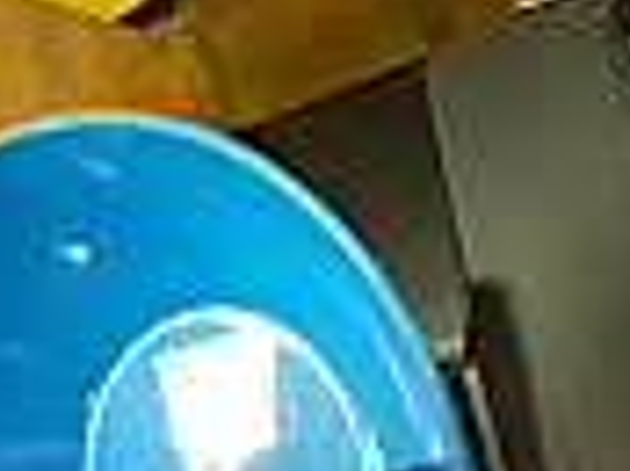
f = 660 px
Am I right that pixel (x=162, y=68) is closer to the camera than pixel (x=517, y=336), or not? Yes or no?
No.
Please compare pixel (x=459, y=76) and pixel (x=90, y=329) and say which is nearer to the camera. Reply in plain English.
Pixel (x=90, y=329) sits closer.
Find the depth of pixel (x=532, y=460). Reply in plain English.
Depth: 0.455 m.
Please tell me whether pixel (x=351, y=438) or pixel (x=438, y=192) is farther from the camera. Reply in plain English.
Farther: pixel (x=438, y=192)
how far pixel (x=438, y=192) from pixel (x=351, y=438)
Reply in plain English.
~0.321 m
